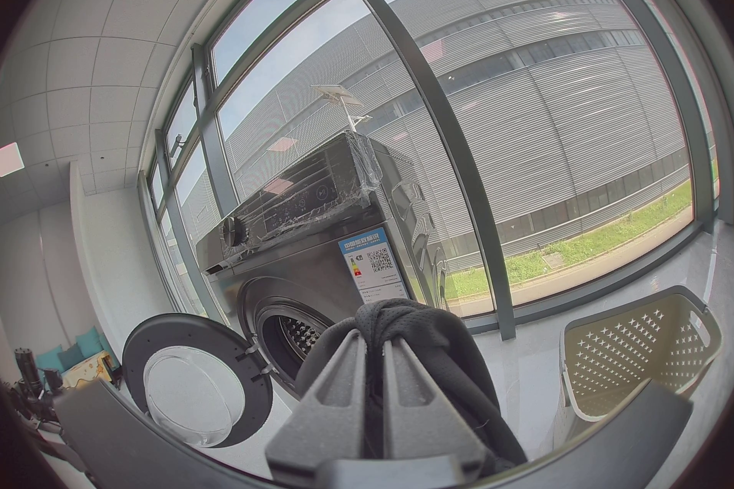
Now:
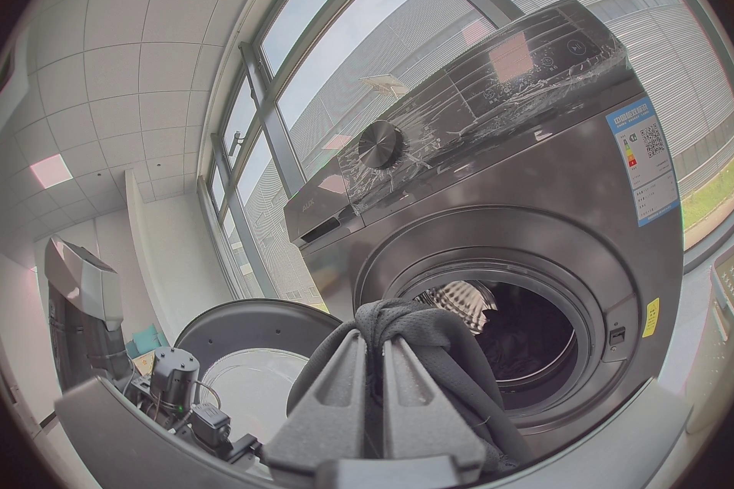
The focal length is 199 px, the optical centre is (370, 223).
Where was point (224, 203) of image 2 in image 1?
[162, 203]
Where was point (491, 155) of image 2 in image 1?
[277, 254]
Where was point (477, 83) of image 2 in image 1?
[270, 210]
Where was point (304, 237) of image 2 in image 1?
[207, 271]
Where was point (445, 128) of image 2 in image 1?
[256, 233]
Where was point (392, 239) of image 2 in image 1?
[247, 284]
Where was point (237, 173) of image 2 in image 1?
[176, 175]
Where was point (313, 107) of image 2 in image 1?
[248, 124]
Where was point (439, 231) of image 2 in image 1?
[266, 286]
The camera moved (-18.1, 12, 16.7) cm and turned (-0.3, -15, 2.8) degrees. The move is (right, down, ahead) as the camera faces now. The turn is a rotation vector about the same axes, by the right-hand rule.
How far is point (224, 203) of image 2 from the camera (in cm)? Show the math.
In image 1: (162, 203)
Lens distortion: too large to triangulate
Depth ~ 275.1 cm
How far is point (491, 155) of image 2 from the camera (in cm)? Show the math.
In image 1: (277, 254)
Lens distortion: too large to triangulate
Depth ~ 16.8 cm
